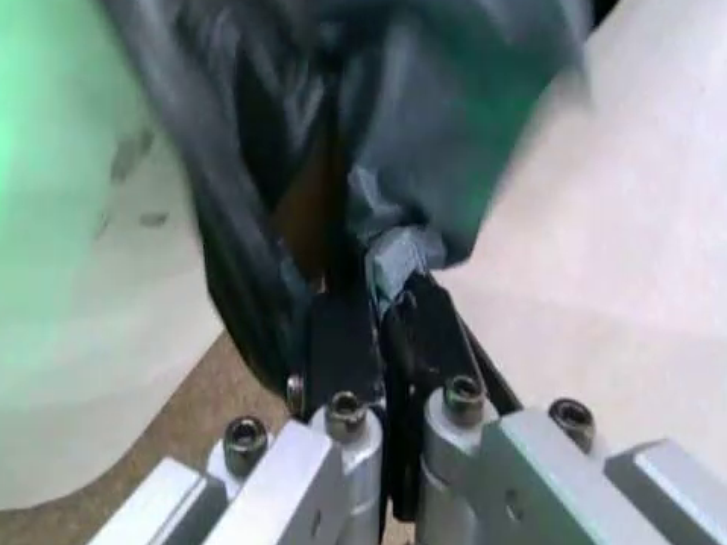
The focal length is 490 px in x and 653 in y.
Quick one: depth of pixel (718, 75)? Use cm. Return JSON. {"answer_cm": 41.6}
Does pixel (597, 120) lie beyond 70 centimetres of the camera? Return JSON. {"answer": false}
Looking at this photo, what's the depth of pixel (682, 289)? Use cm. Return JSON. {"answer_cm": 46.5}
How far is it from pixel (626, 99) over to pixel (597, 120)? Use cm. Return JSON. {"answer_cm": 2.5}
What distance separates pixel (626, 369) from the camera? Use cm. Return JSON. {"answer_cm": 50.2}
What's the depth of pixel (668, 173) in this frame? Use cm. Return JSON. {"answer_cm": 44.6}
